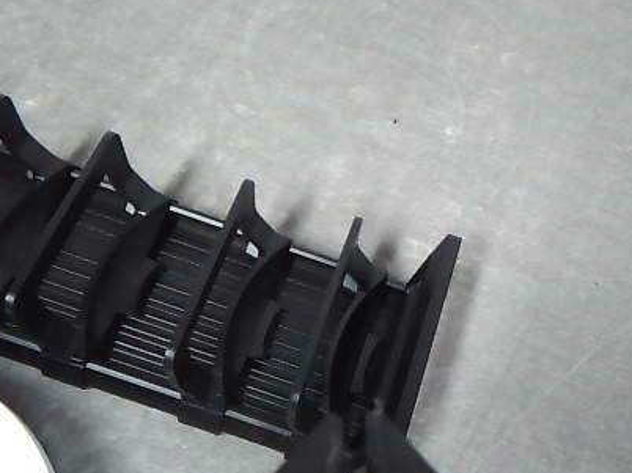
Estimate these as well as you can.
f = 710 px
- Report the point-to-point distance between the surface at (258, 154) and the rack @ (137, 288). Use inches.
- 4.9 in
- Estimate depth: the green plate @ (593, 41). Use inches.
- There isn't a green plate in this view.
